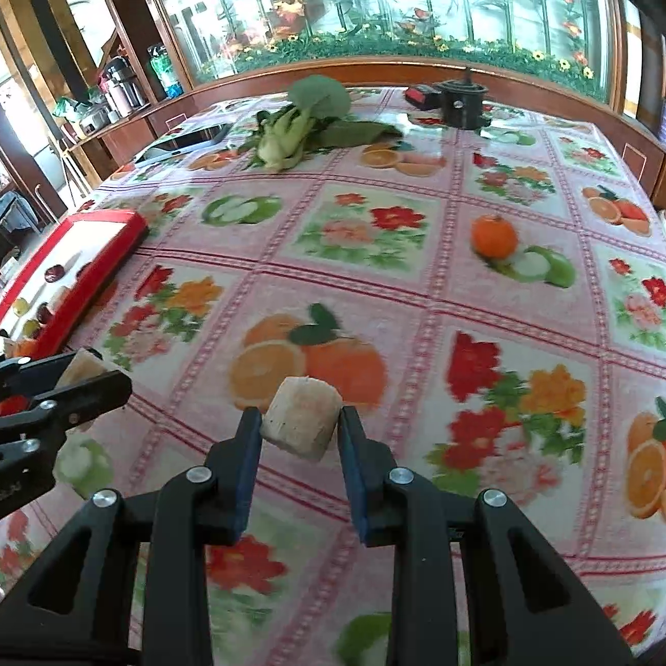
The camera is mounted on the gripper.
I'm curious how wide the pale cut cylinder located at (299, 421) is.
around 2.5 centimeters
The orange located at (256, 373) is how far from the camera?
around 17.5 centimeters
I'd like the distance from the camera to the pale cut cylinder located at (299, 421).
around 10.8 centimeters
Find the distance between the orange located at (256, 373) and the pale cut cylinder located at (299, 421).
around 7.2 centimeters
